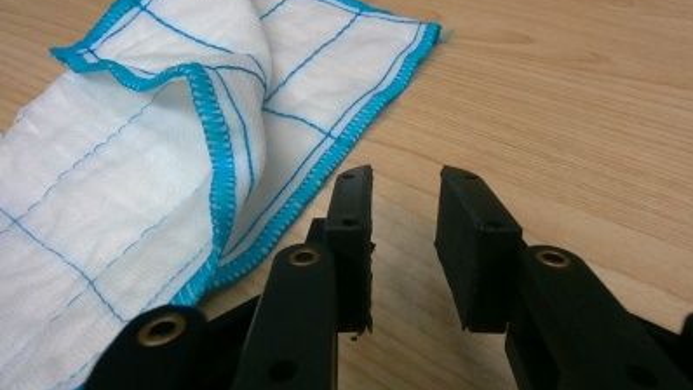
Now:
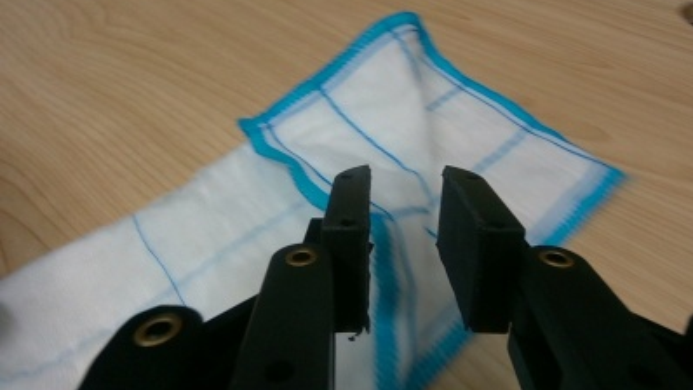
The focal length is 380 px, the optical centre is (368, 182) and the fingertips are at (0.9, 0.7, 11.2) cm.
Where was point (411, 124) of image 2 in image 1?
[238, 19]
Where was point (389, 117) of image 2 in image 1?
[214, 17]
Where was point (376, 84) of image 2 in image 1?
out of view
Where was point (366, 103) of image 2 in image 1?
[189, 9]
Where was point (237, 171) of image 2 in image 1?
[63, 100]
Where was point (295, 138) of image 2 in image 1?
[121, 53]
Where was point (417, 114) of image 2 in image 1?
[239, 9]
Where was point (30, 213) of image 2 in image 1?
out of view
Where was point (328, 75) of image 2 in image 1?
out of view
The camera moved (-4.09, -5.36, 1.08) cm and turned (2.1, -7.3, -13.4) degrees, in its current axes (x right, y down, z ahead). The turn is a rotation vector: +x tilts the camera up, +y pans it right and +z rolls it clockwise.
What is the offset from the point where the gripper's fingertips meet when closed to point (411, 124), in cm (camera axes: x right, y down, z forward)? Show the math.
Same point in image 1: (238, 19)
Lens distortion: small
Without the rotation = (238, 19) rotated by (-2.1, 7.3, 13.4) degrees = (329, 20)
Disparity in y = 20 - 124 = -104 px
Pixels from centre = 20 - 182 = -162 px
Depth = (focal length * move down - pixels from centre * move ahead) / disparity = (380 * (-5.36) - (-162) * 1.08) / (-104) = (-2036.8 - (-174.96)) / (-104) = -1861.84 / (-104) = 17.9 cm
Right of the camera = (x - centre x) * depth / focal length = (411 - 368) * 17.9 / 380 = 2.0 cm
Down from the camera = (y - centre y) * depth / focal length = (124 - 182) * 17.9 / 380 = -2.7 cm
Offset = (right, down, depth) - fingertips = (2.0, -2.7, 17.9) - (0.9, 0.7, 11.2) = (1.1, -3.4, 6.7) cm
Would the fingertips close on that exact spot? no
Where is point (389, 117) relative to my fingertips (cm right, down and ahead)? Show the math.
Same point in image 1: (214, 17)
Lens distortion: small
Without the rotation = (214, 17) rotated by (-2.1, 7.3, 13.4) degrees = (307, 15)
Disparity in y = 15 - 117 = -102 px
Pixels from centre = 15 - 182 = -167 px
Depth = (focal length * move down - pixels from centre * move ahead) / disparity = (380 * (-5.36) - (-167) * 1.08) / (-102) = (-2036.8 - (-180.36)) / (-102) = -1856.44 / (-102) = 18.2 cm
Right of the camera = (x - centre x) * depth / focal length = (389 - 368) * 18.2 / 380 = 1.0 cm
Down from the camera = (y - centre y) * depth / focal length = (117 - 182) * 18.2 / 380 = -3.1 cm
Offset = (right, down, depth) - fingertips = (1.0, -3.1, 18.2) - (0.9, 0.7, 11.2) = (0.1, -3.8, 7.0) cm
Would the fingertips close on that exact spot? no
